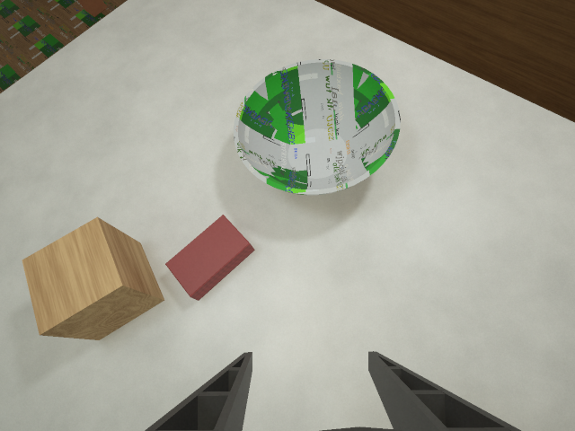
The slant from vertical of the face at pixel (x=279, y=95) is 36°.
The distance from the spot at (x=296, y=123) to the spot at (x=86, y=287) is 22.1cm.
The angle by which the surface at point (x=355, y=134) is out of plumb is 44°.
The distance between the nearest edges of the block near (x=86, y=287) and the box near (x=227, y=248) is 1.8cm.
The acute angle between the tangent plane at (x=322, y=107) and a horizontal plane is 48°.
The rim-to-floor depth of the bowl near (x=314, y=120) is 4.6cm.
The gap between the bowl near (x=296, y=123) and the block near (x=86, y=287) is 11.4cm.
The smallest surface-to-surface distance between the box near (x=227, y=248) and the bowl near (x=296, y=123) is 4.6cm.
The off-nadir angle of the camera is 25°.
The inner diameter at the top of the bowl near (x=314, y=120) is 12.7cm.
